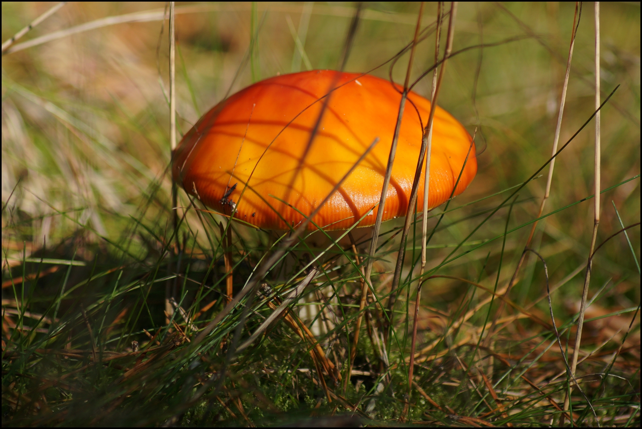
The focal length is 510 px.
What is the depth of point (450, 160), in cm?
20.1
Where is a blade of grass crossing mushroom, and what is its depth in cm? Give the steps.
Location: (276, 255)
Opposite edges: (189, 351), (378, 140)
Span in pixels = √((378 − 189)² + (351 − 140)²) = 283 px
Real span ≈ 9.1 cm
Distance = focal length × real span / span in pixels = 510 × 9.1 / 283 = 16.4 cm
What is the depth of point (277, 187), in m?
0.183
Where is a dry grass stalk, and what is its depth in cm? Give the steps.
Location: (280, 308)
Opposite edges: (238, 350), (316, 269)
Span in pixels = √((316 − 238)² + (350 − 269)²) = 112 px
Real span ≈ 4.2 cm
Distance = focal length × real span / span in pixels = 510 × 4.2 / 112 = 19.1 cm
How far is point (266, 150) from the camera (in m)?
0.189
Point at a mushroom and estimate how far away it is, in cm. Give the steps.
Location: (300, 175)
Opposite edges: (175, 157), (470, 147)
Span in pixels = √((470 − 175)² + (157 − 147)²) = 295 px
Real span ≈ 11.3 cm
Distance = focal length × real span / span in pixels = 510 × 11.3 / 295 = 19.5 cm
